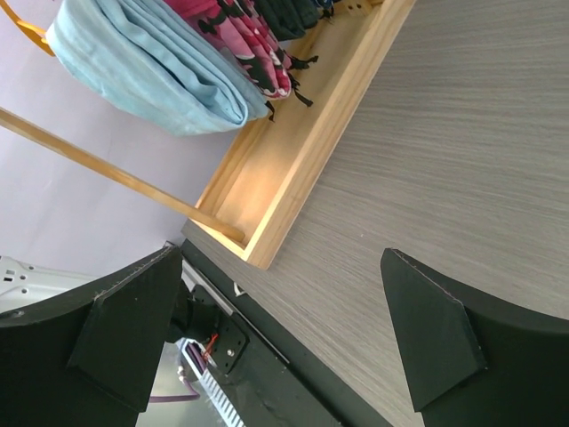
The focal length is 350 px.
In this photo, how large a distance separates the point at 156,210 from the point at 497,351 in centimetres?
82.2

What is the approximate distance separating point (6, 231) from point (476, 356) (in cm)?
82.6

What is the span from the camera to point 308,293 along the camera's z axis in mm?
515

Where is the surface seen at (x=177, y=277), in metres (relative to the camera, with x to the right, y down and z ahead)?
(-0.045, 0.027, 0.145)

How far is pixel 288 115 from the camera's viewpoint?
0.728m

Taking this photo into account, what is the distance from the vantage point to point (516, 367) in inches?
2.45

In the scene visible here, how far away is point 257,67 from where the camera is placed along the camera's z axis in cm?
48.8

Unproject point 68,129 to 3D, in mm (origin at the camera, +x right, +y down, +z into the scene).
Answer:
(-422, -162, 668)

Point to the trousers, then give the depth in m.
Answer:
(151, 62), 0.390 m

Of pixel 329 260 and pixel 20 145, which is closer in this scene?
pixel 329 260

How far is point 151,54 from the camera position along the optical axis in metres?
0.392

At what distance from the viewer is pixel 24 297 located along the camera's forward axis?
41.1 centimetres

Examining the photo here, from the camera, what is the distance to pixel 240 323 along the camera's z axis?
1.899 feet

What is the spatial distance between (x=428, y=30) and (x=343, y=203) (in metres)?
0.325

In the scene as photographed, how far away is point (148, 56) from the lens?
15.35 inches

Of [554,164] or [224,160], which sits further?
[224,160]

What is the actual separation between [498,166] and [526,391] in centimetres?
41.3

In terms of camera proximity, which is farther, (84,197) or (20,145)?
(84,197)
